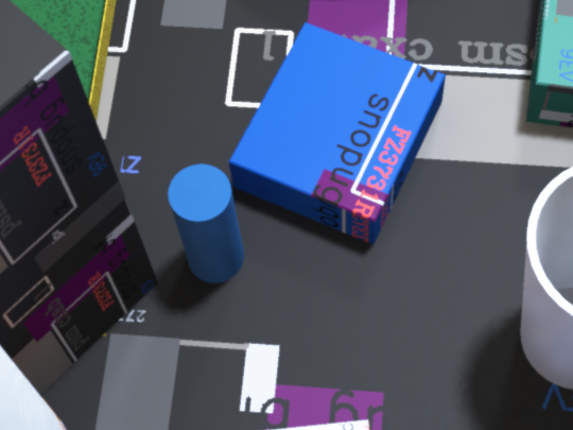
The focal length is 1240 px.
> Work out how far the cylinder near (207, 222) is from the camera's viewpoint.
I'd estimate 20.9 inches.
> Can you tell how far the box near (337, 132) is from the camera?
23.3 inches from the camera.
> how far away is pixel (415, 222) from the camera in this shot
It's about 23.7 inches away.
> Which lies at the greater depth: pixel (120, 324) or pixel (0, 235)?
Pixel (120, 324) is further away.
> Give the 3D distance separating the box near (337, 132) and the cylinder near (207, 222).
~3.8 inches
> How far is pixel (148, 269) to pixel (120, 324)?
About 1.3 inches, straight-line.
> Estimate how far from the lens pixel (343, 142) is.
Roughly 23.2 inches from the viewpoint.
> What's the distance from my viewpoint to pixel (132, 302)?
Roughly 23.0 inches.
